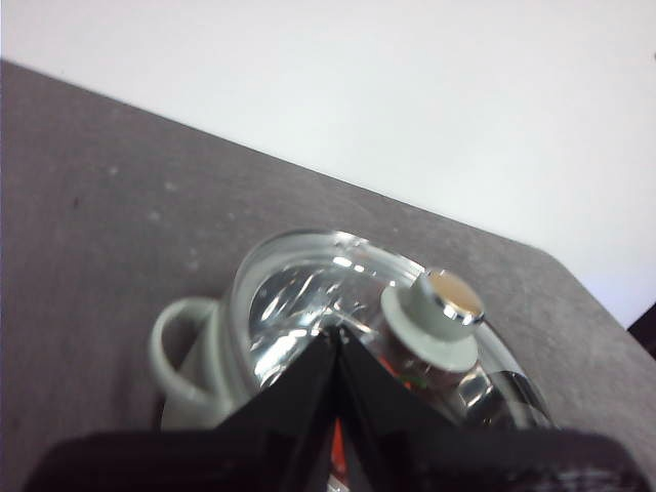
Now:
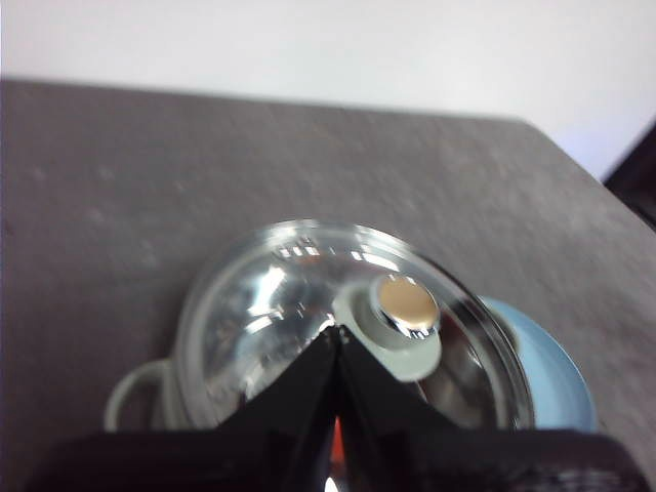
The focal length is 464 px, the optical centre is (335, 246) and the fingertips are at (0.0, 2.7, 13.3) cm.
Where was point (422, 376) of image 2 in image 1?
[457, 369]
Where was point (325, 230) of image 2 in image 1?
[371, 251]
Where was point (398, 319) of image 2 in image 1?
[447, 300]
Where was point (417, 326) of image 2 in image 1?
[464, 312]
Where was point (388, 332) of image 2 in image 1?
[435, 312]
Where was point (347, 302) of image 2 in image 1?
[395, 295]
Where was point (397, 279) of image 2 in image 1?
[447, 275]
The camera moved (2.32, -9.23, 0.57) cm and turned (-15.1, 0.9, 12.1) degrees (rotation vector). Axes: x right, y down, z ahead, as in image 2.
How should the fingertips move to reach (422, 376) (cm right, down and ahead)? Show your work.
In image 1: (457, 369)
Lens distortion: small
Without the rotation = (457, 369) rotated by (15.1, -0.9, -12.1) degrees = (456, 218)
Shift in y = 218 - 376 = -158 px
Pixels from centre = 218 - 246 = -28 px
Depth = (focal length * move down - pixels from centre * move ahead) / shift = (464 * (-9.23) - (-28) * 0.57) / (-158) = (-4282.72 - (-15.96)) / (-158) = -4266.76 / (-158) = 27.0 cm
Right of the camera = (x - centre x) * depth / focal length = (422 - 335) * 27.0 / 464 = 5.1 cm
Down from the camera = (y - centre y) * depth / focal length = (376 - 246) * 27.0 / 464 = 7.6 cm
From the fingertips = (right, down, depth) - fingertips = (5.1, 7.6, 27.0) - (0.0, 2.7, 13.3) = (5.1, 4.9, 13.7) cm
Would the fingertips close on that exact spot? no
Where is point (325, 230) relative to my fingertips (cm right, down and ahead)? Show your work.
In image 1: (371, 251)
Lens distortion: small
Without the rotation = (371, 251) rotated by (15.1, -0.9, -12.1) degrees = (352, 120)
Shift in y = 120 - 230 = -110 px
Pixels from centre = 120 - 246 = -126 px
Depth = (focal length * move down - pixels from centre * move ahead) / shift = (464 * (-9.23) - (-126) * 0.57) / (-110) = (-4282.72 - (-71.82)) / (-110) = -4210.9 / (-110) = 38.3 cm
Right of the camera = (x - centre x) * depth / focal length = (325 - 335) * 38.3 / 464 = -0.8 cm
Down from the camera = (y - centre y) * depth / focal length = (230 - 246) * 38.3 / 464 = -1.3 cm
From the fingertips = (right, down, depth) - fingertips = (-0.8, -1.3, 38.3) - (0.0, 2.7, 13.3) = (-0.8, -4.0, 25.0) cm
Would the fingertips close on that exact spot? no
